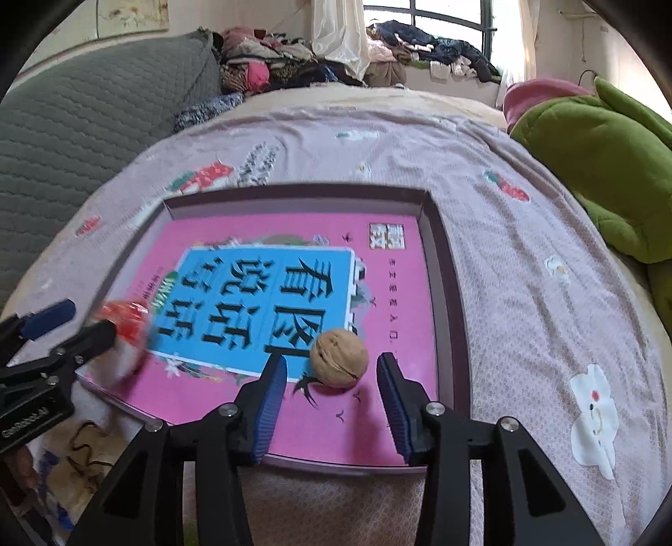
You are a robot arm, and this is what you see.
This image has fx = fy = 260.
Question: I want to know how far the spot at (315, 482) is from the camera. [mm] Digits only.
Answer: 114

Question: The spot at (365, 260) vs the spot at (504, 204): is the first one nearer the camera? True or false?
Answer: True.

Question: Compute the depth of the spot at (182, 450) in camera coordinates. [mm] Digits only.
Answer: 62

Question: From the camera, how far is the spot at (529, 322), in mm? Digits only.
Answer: 159

